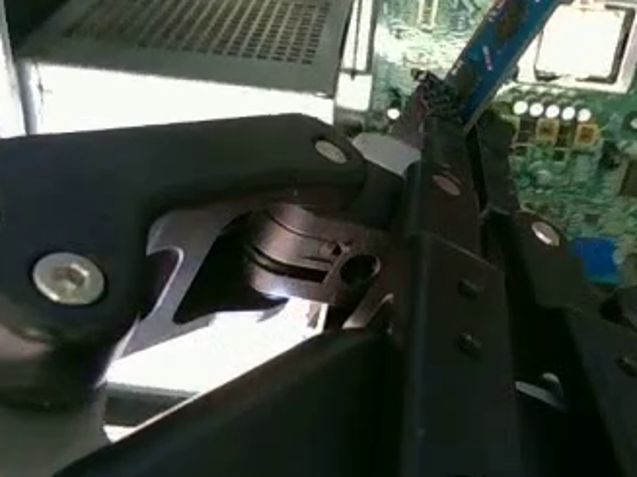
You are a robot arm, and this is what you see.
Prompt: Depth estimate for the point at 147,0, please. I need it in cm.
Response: I'd say 24.7 centimetres.

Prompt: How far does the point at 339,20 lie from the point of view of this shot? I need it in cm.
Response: That's 24.5 centimetres.

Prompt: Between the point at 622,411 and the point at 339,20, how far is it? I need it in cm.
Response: Straight line: 18.8 centimetres.

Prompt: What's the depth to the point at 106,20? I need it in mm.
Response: It's about 228 millimetres away.

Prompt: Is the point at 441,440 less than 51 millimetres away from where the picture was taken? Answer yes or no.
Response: No

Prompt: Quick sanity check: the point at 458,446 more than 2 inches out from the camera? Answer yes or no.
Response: Yes

